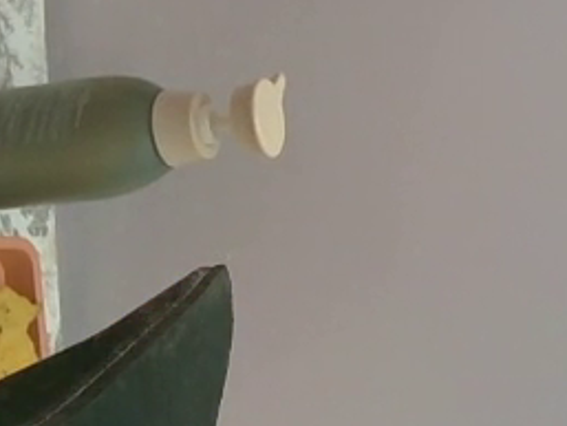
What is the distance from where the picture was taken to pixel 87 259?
27.39 inches

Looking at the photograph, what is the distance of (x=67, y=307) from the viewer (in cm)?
69.2

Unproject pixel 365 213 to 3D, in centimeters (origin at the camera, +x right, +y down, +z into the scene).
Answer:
(6.0, 0.0, 62.9)

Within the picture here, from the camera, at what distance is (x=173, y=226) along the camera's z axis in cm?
67.5

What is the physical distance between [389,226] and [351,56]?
127mm

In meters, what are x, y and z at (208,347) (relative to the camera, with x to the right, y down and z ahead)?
(-0.011, 0.021, 0.138)

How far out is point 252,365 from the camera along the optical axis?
25.87 inches

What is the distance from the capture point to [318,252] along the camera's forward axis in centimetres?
64.0

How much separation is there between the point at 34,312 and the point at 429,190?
27.2 cm

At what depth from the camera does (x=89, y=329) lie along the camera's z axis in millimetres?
692

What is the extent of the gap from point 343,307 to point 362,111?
0.470 ft

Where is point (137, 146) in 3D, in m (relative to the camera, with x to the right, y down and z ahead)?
(-0.085, -0.040, 0.533)

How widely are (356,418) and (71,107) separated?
0.291 meters

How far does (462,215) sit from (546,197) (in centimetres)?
6.0

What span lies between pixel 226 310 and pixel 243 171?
508mm

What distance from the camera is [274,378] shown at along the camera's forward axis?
2.138ft

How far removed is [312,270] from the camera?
0.642 m

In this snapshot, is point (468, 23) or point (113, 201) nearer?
point (468, 23)

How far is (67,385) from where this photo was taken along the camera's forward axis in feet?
0.319

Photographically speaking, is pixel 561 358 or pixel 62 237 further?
pixel 62 237
